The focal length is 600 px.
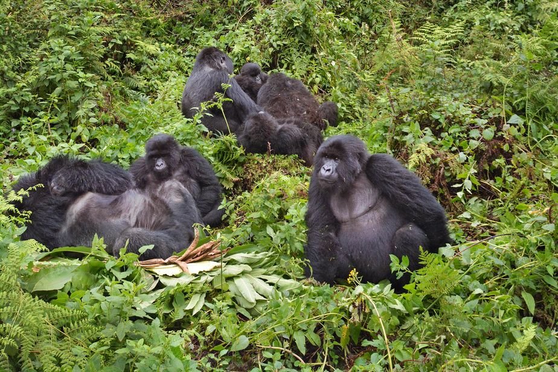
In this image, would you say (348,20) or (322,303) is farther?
(348,20)

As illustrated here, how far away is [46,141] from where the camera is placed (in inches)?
257

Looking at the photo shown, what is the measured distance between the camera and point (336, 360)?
364cm

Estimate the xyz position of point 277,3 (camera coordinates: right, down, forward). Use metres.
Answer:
(-0.02, -2.71, 8.93)

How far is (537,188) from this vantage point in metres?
5.15

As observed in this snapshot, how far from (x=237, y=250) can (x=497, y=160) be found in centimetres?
259

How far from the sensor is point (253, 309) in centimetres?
402

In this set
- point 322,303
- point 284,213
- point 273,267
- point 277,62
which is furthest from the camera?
point 277,62

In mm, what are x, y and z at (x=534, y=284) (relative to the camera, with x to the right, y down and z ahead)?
(1688, 653, 3971)

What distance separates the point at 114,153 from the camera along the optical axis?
21.1 feet

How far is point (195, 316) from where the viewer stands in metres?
3.88

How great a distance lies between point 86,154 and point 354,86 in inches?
152

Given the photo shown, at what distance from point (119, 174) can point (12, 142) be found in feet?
6.69

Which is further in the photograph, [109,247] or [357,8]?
[357,8]

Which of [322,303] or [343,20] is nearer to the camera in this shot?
[322,303]

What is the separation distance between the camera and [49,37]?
7.90 meters

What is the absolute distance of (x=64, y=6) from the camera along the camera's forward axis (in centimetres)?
828

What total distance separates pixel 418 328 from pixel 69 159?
130 inches

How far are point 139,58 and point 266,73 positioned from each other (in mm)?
1869

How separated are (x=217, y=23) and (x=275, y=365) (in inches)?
293

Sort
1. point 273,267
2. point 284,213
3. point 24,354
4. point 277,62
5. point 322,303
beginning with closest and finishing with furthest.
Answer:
point 24,354, point 322,303, point 273,267, point 284,213, point 277,62

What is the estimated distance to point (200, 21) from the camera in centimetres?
995

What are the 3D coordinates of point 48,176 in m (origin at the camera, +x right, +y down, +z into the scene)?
(-1.95, -0.08, 5.09)
